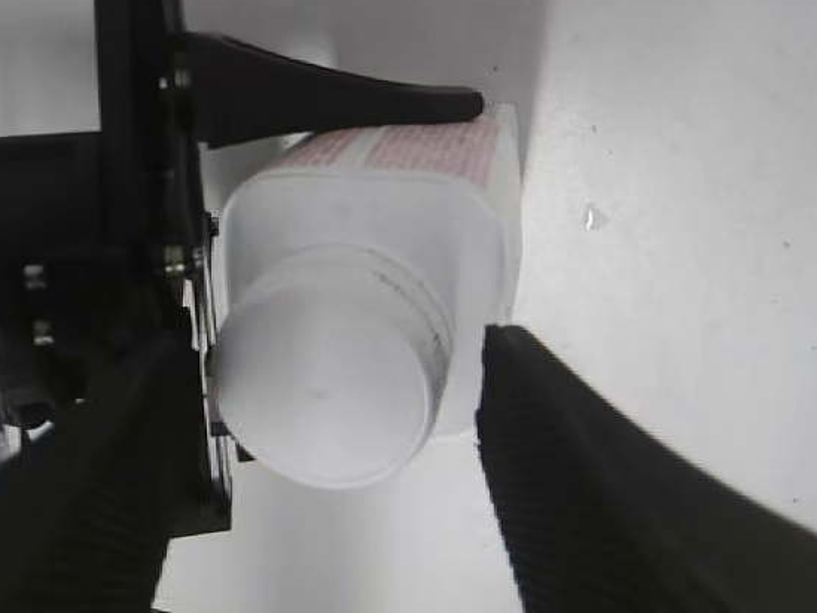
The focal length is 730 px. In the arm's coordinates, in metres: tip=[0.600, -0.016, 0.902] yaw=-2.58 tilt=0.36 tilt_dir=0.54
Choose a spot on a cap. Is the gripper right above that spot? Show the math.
Cap: at (328, 390)
Spot straight below the gripper: (337, 382)
Gap right in the picture ~ 0.002 m
Gap up in the picture ~ 0.006 m
Picture right, in the arm's axes = (cos(yaw), sin(yaw)) = (cos(-2.58), sin(-2.58)) = (-0.846, -0.533)
Picture up, in the arm's axes = (-sin(yaw), cos(yaw)) = (0.533, -0.846)
Move = gap right * picture right + gap up * picture up = 0.002 * (-0.846, -0.533) + 0.006 * (0.533, -0.846) = (0.002, -0.006) m
Goal = tip + move = (0.600, -0.016) + (0.002, -0.006) = (0.602, -0.022) m
Length of the move = sqrt(0.002**2 + (-0.006)**2) = 0.006 m
Lined up (within 0.02 m)? 0.006 < 0.02, so yes
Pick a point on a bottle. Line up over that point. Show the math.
Bottle: at (371, 243)
Spot straight below the gripper: (337, 382)
Gap right in the picture ~ 0.004 m
Gap up in the picture ~ 0.023 m
Picture right, in the arm's axes = (cos(yaw), sin(yaw)) = (cos(-2.58), sin(-2.58)) = (-0.846, -0.533)
Picture up, in the arm's axes = (-sin(yaw), cos(yaw)) = (0.533, -0.846)
Move = gap right * picture right + gap up * picture up = 0.004 * (-0.846, -0.533) + 0.023 * (0.533, -0.846) = (0.009, -0.022) m
Goal = tip + move = (0.600, -0.016) + (0.009, -0.022) = (0.609, -0.038) m
Length of the move = sqrt(0.009**2 + (-0.022)**2) = 0.024 m
Lined up already (within 0.02 m)? 0.024 >= 0.02, so no
